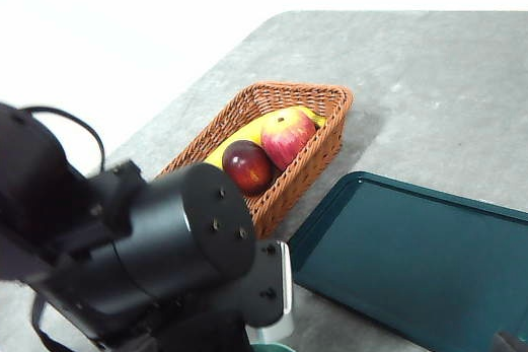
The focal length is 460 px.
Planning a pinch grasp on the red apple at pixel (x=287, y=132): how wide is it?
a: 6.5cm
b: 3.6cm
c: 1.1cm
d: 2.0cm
a
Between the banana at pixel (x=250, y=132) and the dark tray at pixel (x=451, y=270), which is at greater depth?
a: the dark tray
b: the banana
b
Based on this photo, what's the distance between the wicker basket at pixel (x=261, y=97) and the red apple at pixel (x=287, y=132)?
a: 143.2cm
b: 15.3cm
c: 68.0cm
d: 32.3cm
b
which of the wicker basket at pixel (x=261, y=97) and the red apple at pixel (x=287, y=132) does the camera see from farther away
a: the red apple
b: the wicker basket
b
